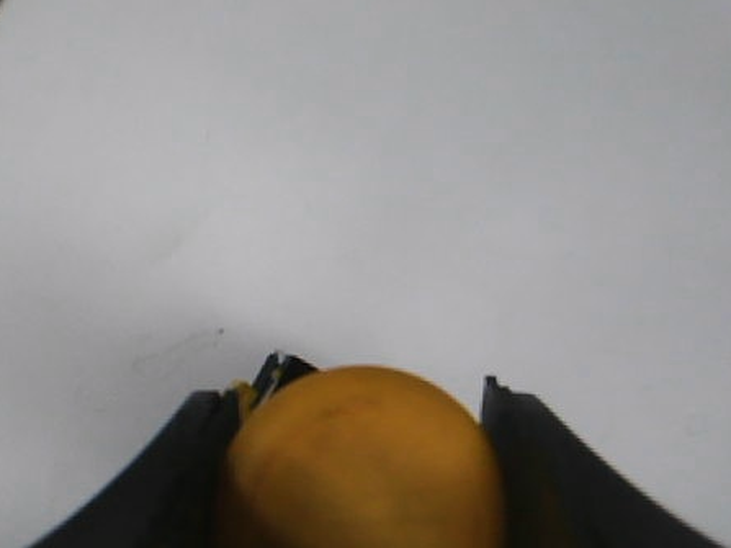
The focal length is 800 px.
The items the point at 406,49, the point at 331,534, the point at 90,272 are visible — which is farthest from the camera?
the point at 406,49

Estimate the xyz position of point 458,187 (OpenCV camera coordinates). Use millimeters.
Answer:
(27, -25, 228)

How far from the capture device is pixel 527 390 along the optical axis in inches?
8.75

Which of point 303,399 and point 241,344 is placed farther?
point 241,344

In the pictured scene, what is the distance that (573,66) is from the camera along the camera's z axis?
0.781 feet

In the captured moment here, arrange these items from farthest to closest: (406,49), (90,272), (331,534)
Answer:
(406,49)
(90,272)
(331,534)

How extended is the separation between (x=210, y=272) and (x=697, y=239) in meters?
0.140

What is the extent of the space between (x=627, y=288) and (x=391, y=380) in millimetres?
139

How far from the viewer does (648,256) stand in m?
0.233

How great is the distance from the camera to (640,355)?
0.228 meters

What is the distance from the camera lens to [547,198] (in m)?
0.231

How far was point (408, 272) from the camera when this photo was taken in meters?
0.222

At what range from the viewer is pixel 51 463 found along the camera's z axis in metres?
0.202

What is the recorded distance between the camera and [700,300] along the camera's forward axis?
0.233 m

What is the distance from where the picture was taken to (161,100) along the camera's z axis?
21.9 centimetres

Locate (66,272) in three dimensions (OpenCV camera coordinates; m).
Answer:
(-0.078, 0.000, 0.209)

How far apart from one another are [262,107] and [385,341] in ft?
0.241

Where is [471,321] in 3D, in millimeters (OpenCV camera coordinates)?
(29, 13, 223)

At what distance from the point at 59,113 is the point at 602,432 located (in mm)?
171

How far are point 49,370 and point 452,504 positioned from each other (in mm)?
138

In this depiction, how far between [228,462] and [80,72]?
149 millimetres

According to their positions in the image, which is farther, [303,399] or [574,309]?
[574,309]

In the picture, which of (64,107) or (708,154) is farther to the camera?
(708,154)
